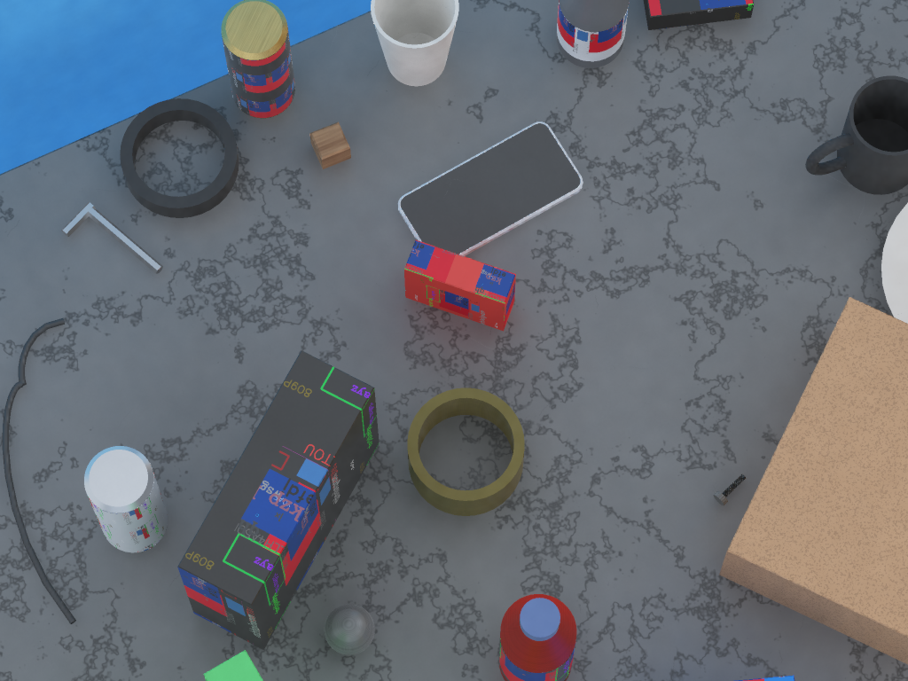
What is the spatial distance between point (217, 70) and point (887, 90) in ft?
2.429

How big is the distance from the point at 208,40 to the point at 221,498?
0.708 metres

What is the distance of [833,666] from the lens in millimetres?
2559

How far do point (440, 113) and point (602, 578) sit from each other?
417 millimetres

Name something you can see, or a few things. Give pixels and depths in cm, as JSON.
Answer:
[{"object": "block", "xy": [330, 145], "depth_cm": 266.4}, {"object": "bolt", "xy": [728, 490], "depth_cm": 259.4}]

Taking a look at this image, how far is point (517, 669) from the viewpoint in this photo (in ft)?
8.112

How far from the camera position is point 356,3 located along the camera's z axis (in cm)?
310.2

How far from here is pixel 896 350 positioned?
8.378 feet

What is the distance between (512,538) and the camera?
102.00 inches

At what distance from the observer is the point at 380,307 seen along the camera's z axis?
2.649 meters

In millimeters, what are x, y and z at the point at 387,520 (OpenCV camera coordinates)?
(-53, 143, 2595)

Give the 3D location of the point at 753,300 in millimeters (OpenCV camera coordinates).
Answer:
(244, -33, 2651)

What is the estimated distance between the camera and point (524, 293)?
8.703ft

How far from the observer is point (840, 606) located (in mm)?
2496

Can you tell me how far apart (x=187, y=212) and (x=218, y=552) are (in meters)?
0.357
